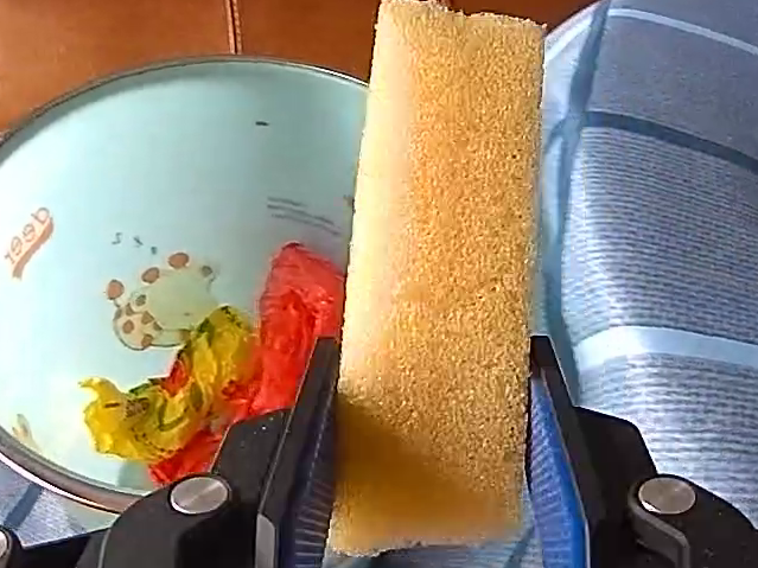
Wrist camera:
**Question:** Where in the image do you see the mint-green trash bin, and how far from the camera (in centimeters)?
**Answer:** x=38, y=231, 30.1 centimetres

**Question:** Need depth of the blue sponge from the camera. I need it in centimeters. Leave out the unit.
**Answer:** blue sponge not found

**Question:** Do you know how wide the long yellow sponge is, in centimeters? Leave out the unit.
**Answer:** 2.9

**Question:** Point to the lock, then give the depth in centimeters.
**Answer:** lock not visible

